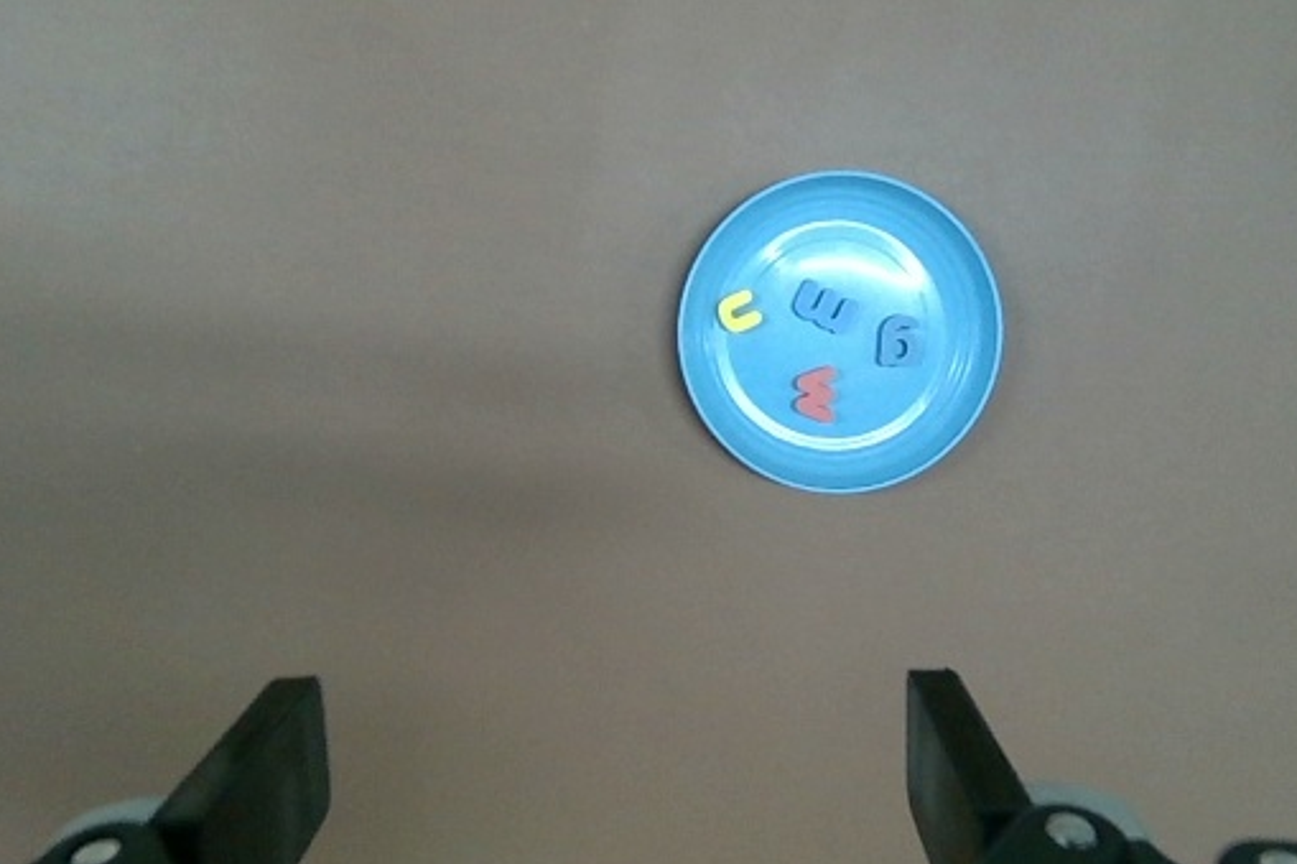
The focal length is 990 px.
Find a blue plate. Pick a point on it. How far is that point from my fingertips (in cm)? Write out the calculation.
Where the fingertips would meet: at (618, 686), depth ≈ 16.4 cm
Blue plate: at (839, 312), depth ≈ 61.7 cm
Ahead = object depth - fingertip depth = 61.7 - 16.4 = 45.3 cm
Right of the fingertips ≈ 10.8 cm
Down from the fingertips ≈ -6.9 cm
Straight-line distance = √(ahead² + right² + down²) = √(45.3² + 10.8² + (-6.9)²) = 47.1 cm
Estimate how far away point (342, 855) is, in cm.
65.6
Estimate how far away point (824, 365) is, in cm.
62.0
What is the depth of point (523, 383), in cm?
62.8
